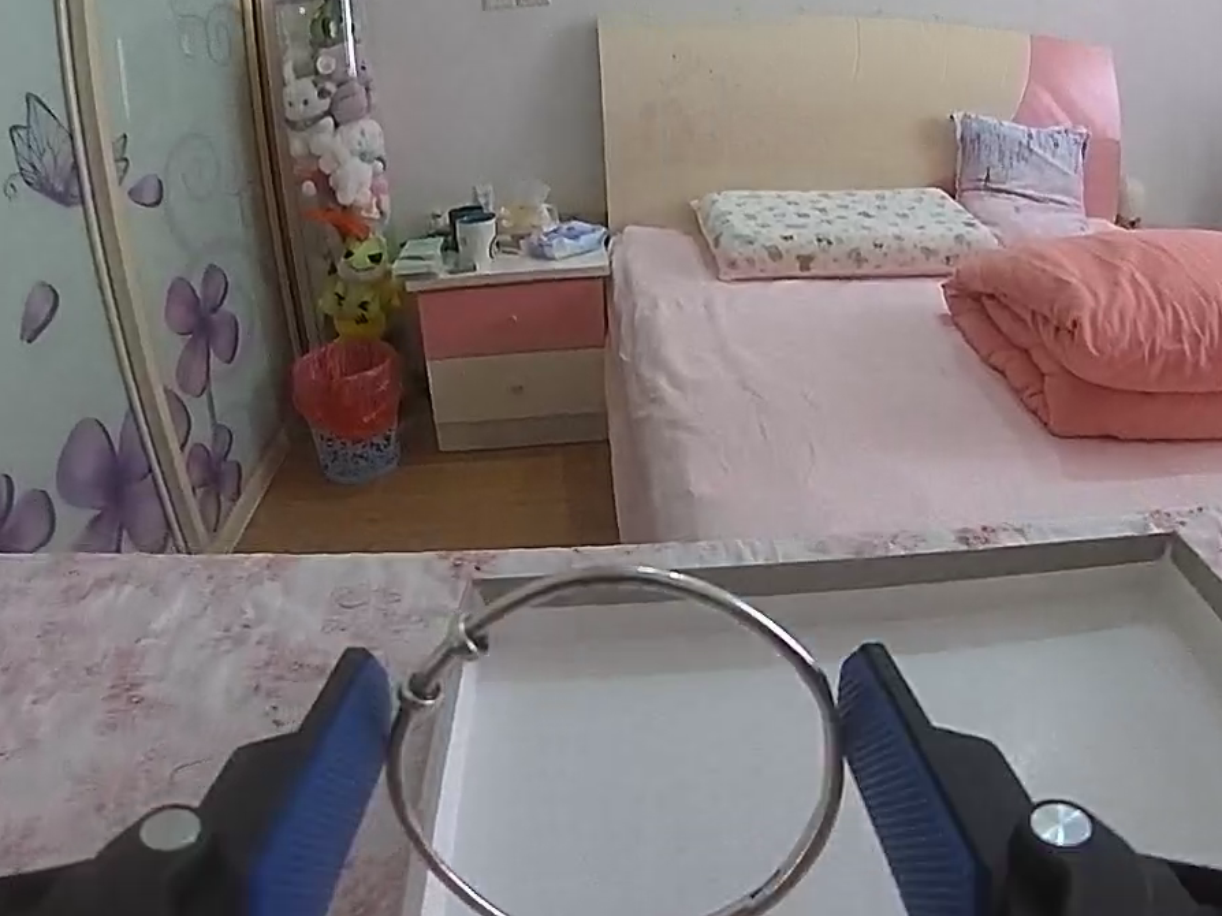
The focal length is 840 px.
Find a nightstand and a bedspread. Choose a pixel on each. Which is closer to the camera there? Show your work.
Nightstand: pixel (518, 330), depth ~ 189.9 cm
Bedspread: pixel (2, 707), depth ~ 29.8 cm
Depths: 29.8 < 189.9
Answer: bedspread
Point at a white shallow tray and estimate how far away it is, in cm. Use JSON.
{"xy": [617, 774], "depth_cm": 27.8}
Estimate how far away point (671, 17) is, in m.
1.873
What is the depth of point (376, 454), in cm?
191.5
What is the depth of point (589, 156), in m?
2.060
